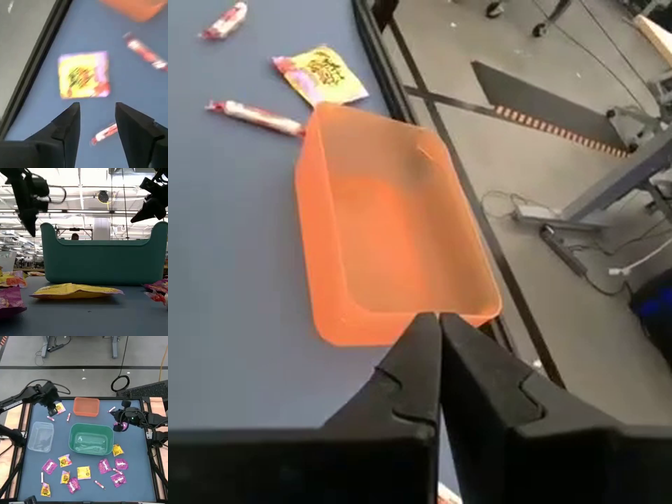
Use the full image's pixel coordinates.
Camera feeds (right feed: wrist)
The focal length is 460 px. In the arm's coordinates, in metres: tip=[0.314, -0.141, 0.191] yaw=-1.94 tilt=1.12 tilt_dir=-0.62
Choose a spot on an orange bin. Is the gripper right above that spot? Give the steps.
Orange bin: at (385, 239)
Where the gripper would land: (240, 497)
Offset right in the image ≈ 0.077 m
Offset up in the image ≈ 0.209 m
Image right, in the arm's axes = (cos(yaw), sin(yaw)) = (cos(-1.94), sin(-1.94)) = (-0.361, -0.933)
Image up, in the arm's axes = (-sin(yaw), cos(yaw)) = (0.933, -0.361)
Move = offset right × image right + offset up × image up = 0.077 × (-0.361, -0.933) + 0.209 × (0.933, -0.361) = (0.167, -0.147) m
Target = tip + move = (0.314, -0.141) + (0.167, -0.147) = (0.481, -0.288) m
Distance to move = √(0.167² + (-0.147)²) = 0.222 m
Lined up (within 0.02 m)? 0.222 ≥ 0.02, so no
